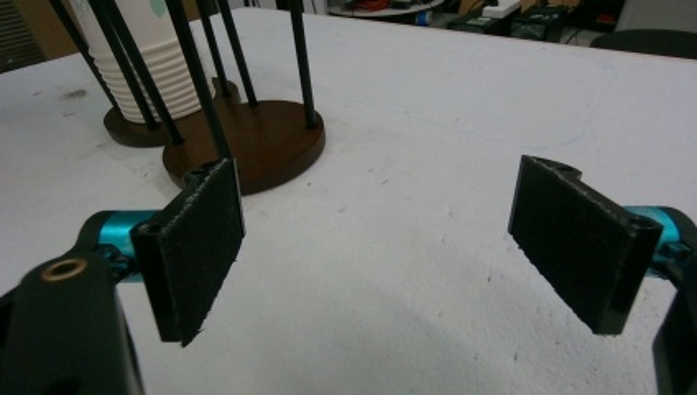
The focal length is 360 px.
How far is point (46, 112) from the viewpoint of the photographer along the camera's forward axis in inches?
12.97

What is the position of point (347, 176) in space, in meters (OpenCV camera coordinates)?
(0.000, -0.012, 0.213)

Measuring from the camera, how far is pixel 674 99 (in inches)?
9.83

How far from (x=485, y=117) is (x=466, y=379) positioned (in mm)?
187

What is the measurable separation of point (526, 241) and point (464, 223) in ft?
0.253

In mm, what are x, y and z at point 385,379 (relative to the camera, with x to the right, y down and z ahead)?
(13, 62, 121)

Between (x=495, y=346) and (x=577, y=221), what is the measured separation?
2.67 inches

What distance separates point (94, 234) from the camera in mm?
75

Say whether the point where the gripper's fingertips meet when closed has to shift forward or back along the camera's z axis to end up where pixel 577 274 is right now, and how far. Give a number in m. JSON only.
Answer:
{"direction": "back", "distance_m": 0.034}

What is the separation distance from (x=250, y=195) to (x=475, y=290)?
13.0cm

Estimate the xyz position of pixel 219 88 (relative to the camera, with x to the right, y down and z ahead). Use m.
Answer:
(-0.111, -0.094, 0.307)

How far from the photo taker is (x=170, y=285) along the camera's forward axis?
0.067 metres

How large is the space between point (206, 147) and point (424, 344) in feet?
0.590

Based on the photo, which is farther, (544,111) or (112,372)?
(544,111)

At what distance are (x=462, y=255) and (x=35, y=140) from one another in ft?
1.109

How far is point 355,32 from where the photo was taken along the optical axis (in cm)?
44.5

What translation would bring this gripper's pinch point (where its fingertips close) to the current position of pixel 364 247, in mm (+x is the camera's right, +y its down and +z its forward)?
(-1, 17, 56)

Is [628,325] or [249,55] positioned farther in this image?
[249,55]

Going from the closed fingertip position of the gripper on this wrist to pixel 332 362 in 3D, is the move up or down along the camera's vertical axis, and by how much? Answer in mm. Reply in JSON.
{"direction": "down", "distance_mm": 53}

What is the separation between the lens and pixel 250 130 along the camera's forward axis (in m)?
0.243

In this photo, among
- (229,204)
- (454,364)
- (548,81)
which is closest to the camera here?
(229,204)

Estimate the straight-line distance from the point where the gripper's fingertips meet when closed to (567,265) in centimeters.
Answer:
5.3

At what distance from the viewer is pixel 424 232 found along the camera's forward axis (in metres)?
0.172

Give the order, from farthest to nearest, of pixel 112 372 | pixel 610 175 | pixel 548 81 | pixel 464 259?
pixel 548 81
pixel 610 175
pixel 464 259
pixel 112 372

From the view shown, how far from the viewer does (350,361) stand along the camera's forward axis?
12.7cm

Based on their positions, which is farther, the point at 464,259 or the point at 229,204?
the point at 464,259

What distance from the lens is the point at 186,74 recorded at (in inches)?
10.36
